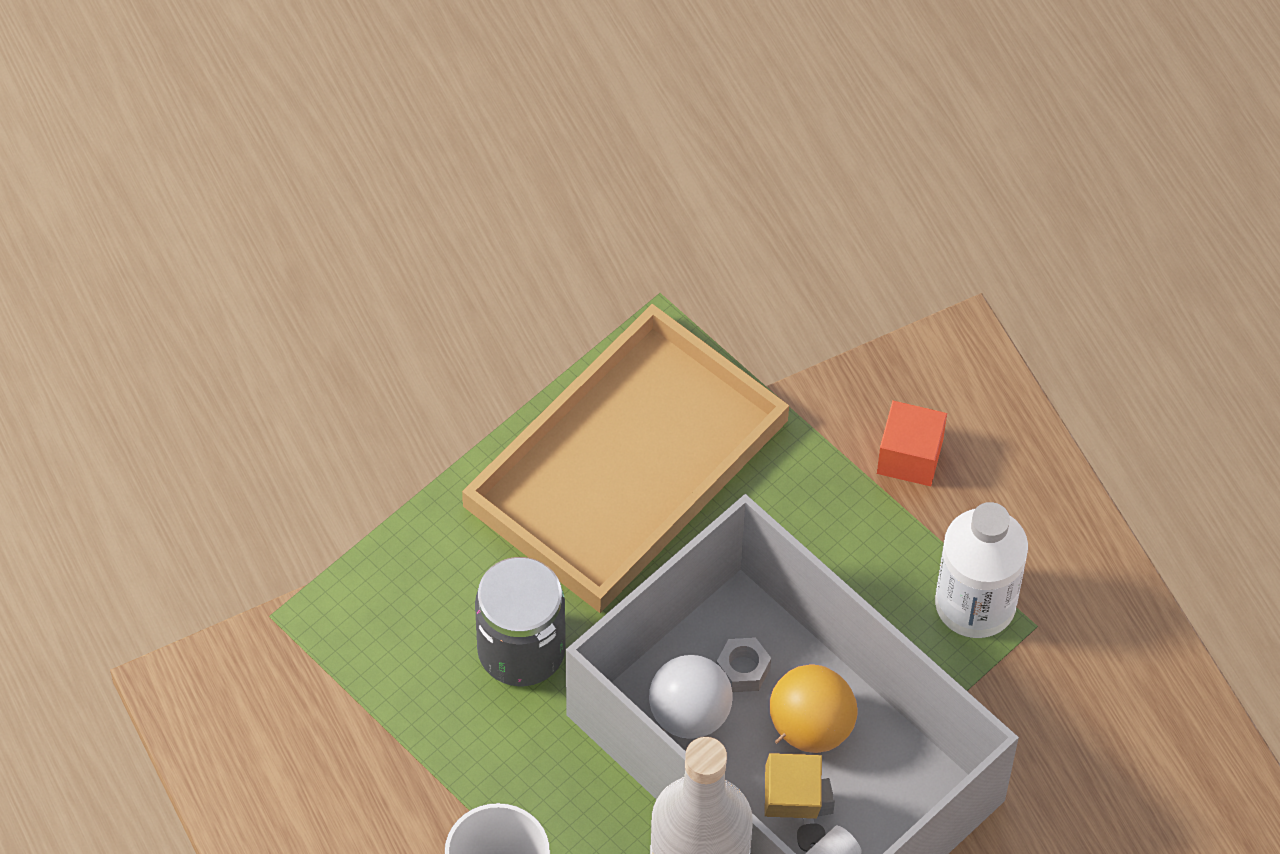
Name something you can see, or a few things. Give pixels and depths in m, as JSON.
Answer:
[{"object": "ball", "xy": [690, 696], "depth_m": 3.245}, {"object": "bottle", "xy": [981, 571], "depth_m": 3.275}]

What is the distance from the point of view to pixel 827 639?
3345 mm

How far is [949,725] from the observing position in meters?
3.266

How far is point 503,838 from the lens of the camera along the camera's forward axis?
3216 mm

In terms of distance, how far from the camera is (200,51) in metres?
4.761

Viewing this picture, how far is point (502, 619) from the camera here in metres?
3.254

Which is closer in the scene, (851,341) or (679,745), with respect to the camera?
(679,745)

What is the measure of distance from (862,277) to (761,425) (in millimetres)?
1209

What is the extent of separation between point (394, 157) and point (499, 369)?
1.005ft

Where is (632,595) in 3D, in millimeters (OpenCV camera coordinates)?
(-6, 133, 3247)

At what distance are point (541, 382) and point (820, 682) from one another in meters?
1.333

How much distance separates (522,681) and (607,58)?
157.2cm

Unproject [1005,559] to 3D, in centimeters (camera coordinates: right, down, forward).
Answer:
(29.2, 10.6, 327.4)

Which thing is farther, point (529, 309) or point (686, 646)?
point (529, 309)

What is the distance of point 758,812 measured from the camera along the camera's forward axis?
3.284m

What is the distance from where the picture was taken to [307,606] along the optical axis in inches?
132.80

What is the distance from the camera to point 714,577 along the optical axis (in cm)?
335.5
